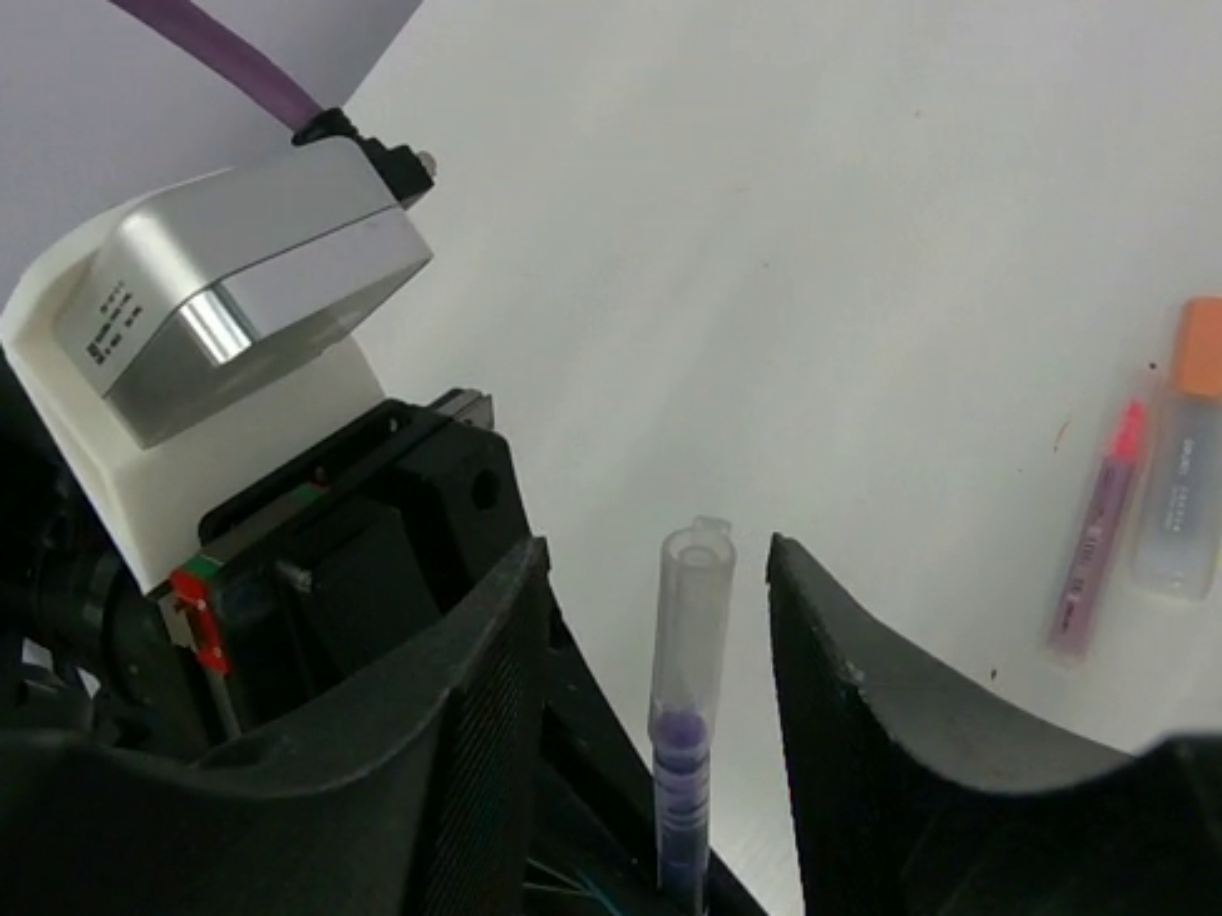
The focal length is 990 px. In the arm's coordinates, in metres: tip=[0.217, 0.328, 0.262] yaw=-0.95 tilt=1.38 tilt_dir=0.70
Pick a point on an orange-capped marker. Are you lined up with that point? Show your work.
Orange-capped marker: at (1200, 415)
Spot straight below the gripper: (925, 789)
Offset right in the picture ≈ 0.119 m
Offset up in the picture ≈ 0.119 m
Picture right, in the arm's axes = (cos(yaw), sin(yaw)) = (cos(-0.95), sin(-0.95)) = (0.582, -0.813)
Picture up, in the arm's axes = (-sin(yaw), cos(yaw)) = (0.813, 0.582)
Move = offset right · picture right + offset up · picture up = 0.119 · (0.582, -0.813) + 0.119 · (0.813, 0.582) = (0.166, -0.027) m
New position = tip + move = (0.217, 0.328) + (0.166, -0.027) = (0.383, 0.301) m
Distance to move = √(0.166² + (-0.027)²) = 0.168 m
Lined up (within 0.02 m)? 0.168 ≥ 0.02, so no
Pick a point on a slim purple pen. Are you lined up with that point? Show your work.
Slim purple pen: at (1100, 533)
Spot straight below the gripper: (925, 789)
Offset right in the picture ≈ 0.076 m
Offset up in the picture ≈ 0.082 m
Picture right, in the arm's axes = (cos(yaw), sin(yaw)) = (cos(-0.95), sin(-0.95)) = (0.582, -0.813)
Picture up, in the arm's axes = (-sin(yaw), cos(yaw)) = (0.813, 0.582)
Move = offset right · picture right + offset up · picture up = 0.076 · (0.582, -0.813) + 0.082 · (0.813, 0.582) = (0.111, -0.014) m
New position = tip + move = (0.217, 0.328) + (0.111, -0.014) = (0.328, 0.314) m
Distance to move = √(0.111² + (-0.014)²) = 0.112 m
Lined up (within 0.02 m)? 0.112 ≥ 0.02, so no
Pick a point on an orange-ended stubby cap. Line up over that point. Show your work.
Orange-ended stubby cap: at (1215, 324)
Spot straight below the gripper: (925, 789)
Offset right in the picture ≈ 0.132 m
Offset up in the picture ≈ 0.154 m
Picture right, in the arm's axes = (cos(yaw), sin(yaw)) = (cos(-0.95), sin(-0.95)) = (0.582, -0.813)
Picture up, in the arm's axes = (-sin(yaw), cos(yaw)) = (0.813, 0.582)
Move = offset right · picture right + offset up · picture up = 0.132 · (0.582, -0.813) + 0.154 · (0.813, 0.582) = (0.202, -0.018) m
New position = tip + move = (0.217, 0.328) + (0.202, -0.018) = (0.419, 0.310) m
Distance to move = √(0.202² + (-0.018)²) = 0.203 m
Already lined up (within 0.02 m)? 0.203 ≥ 0.02, so no
